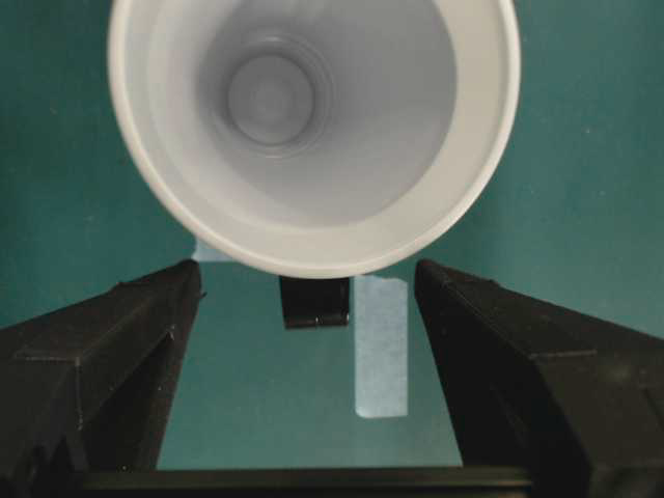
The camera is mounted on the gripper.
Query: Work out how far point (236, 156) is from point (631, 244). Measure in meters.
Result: 0.135 m
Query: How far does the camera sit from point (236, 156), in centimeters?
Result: 18.2 cm
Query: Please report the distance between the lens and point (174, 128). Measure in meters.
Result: 0.146 m
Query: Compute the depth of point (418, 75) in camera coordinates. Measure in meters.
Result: 0.156 m
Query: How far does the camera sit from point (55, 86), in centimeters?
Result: 21.6 cm
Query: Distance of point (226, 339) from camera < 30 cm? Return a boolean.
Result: True
